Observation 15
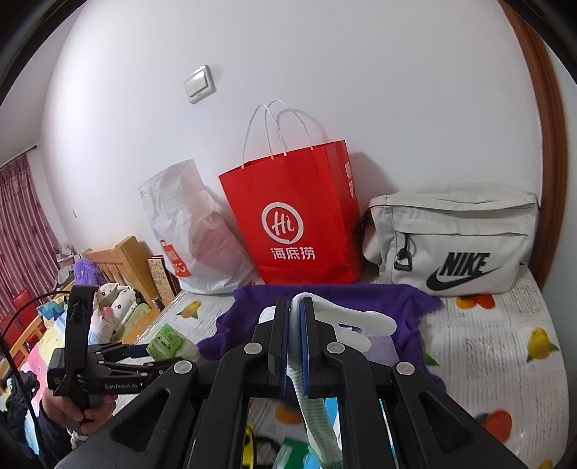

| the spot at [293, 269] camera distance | 0.462 m |
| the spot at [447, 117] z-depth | 0.309 m |
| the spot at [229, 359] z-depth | 0.068 m |
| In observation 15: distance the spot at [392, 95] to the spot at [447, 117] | 0.116 m |
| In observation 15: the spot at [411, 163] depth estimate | 0.386 m |
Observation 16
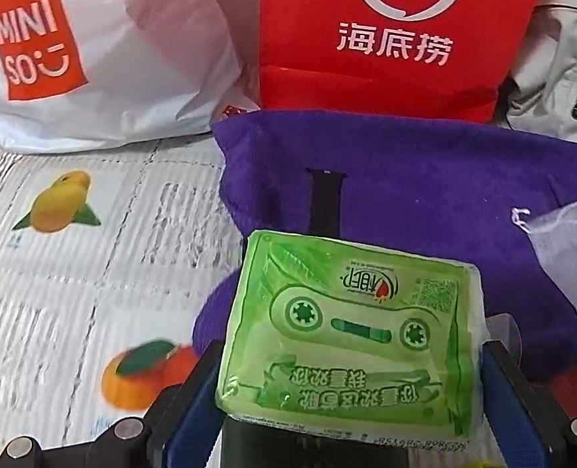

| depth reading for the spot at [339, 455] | 0.145 m |
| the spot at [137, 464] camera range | 0.069 m |
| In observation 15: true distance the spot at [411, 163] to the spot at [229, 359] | 0.454 m |
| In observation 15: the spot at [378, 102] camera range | 0.354 m |
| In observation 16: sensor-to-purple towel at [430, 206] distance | 0.309 m |
